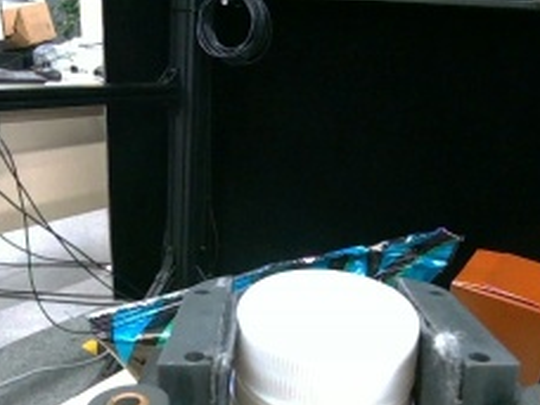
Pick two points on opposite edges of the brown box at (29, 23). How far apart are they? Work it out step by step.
True span ≈ 14.6 cm
Endpoints: (6, 27), (50, 21)
Apparent span = sqrt((50 - 6)^2 + (27 - 21)^2) = 44 px
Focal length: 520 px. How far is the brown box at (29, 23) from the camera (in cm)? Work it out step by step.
Distance = focal length * true span / apparent span = 520 * 14.6 / 44 = 172.5 cm
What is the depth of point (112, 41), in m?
1.144
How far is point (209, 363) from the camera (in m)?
0.075
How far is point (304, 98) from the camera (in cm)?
120.6
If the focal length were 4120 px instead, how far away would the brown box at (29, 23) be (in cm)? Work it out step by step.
Distance = focal length * true span / apparent span = 4120 * 14.6 / 44 = 1367.1 cm
